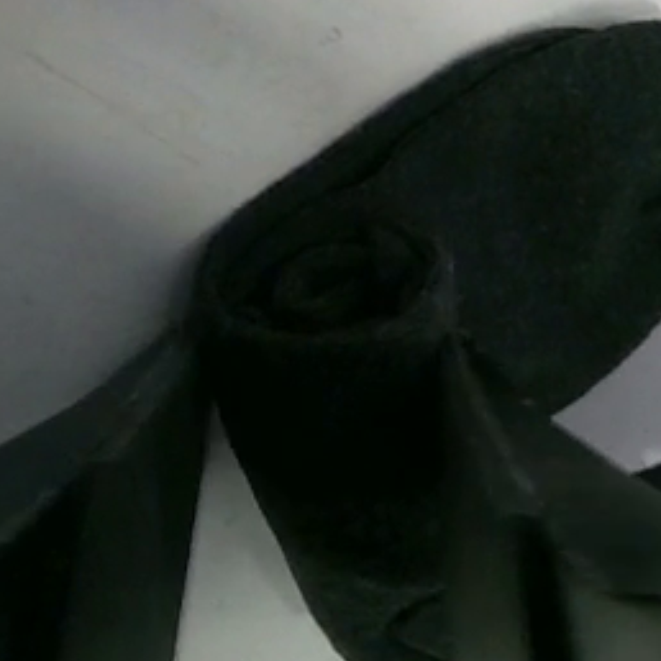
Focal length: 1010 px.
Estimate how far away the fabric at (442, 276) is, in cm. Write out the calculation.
True span ≈ 10.3 cm
Edges: (292, 570), (571, 28)
Span in the image = sqrt((571 - 292)^2 + (570 - 28)^2) = 610 px
Distance = focal length * true span / span in the image = 1010 * 10.3 / 610 = 17.1 cm
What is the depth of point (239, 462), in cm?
15.7
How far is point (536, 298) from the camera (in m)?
0.188
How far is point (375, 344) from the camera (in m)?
0.136
